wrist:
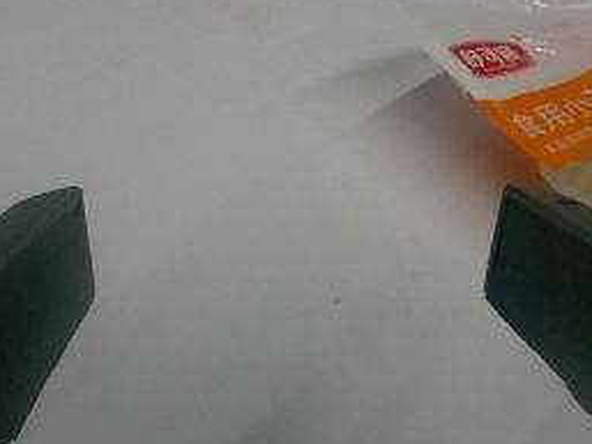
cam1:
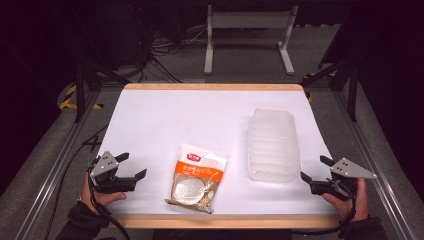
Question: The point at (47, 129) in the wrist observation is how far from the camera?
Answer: ~8.7 inches

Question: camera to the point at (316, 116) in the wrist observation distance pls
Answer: ~9.2 inches

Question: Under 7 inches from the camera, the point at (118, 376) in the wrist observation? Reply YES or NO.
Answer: YES

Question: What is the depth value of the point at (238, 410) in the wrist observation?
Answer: ~5.5 inches

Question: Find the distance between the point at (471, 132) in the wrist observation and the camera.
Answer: ~9.0 inches

